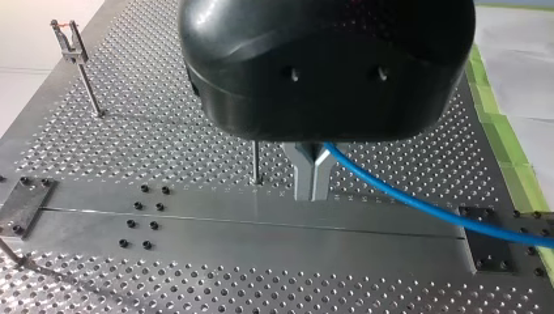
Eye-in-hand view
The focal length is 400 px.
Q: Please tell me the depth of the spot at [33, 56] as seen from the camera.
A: 181.9 centimeters.
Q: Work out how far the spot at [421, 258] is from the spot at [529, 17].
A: 77.8 centimeters.
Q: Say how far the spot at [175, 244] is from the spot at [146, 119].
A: 25.6 centimeters.
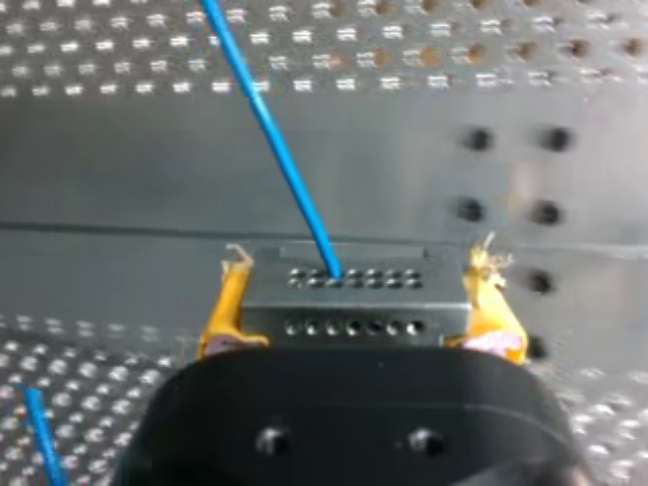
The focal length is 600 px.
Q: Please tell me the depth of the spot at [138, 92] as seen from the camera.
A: 29.7 centimeters.
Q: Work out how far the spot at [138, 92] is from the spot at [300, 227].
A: 10.2 centimeters.
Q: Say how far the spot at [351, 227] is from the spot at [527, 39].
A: 10.8 centimeters.
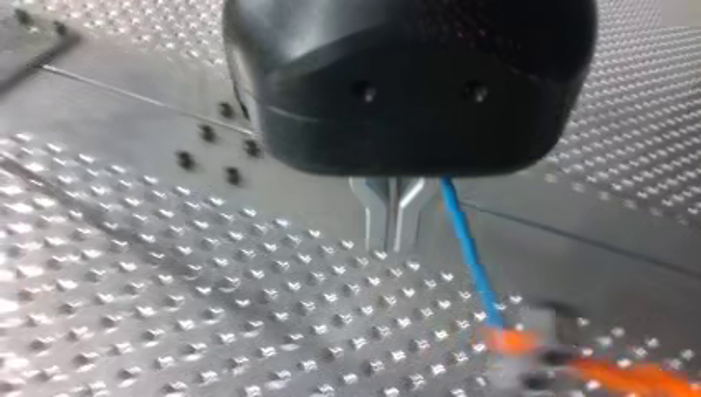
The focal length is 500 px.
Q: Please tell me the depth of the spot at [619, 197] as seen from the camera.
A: 37.6 centimeters.
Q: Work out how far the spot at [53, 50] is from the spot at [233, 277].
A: 23.7 centimeters.
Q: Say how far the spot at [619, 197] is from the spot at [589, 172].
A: 2.9 centimeters.
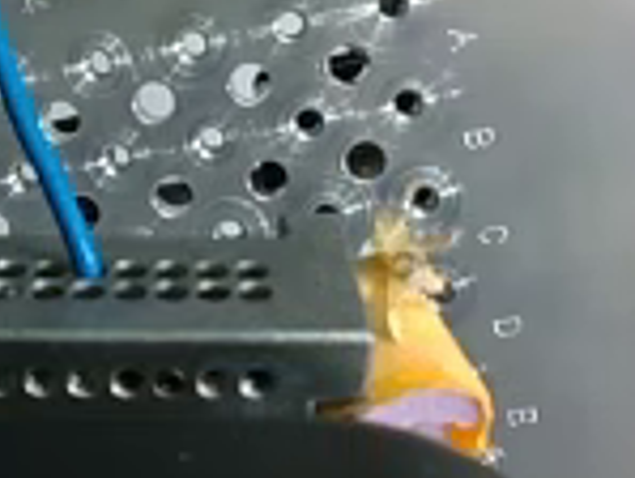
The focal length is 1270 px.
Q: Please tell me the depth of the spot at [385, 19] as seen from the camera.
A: 25.8 centimeters.
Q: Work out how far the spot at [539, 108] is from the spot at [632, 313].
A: 4.7 centimeters.
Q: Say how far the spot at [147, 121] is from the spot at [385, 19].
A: 5.2 centimeters.
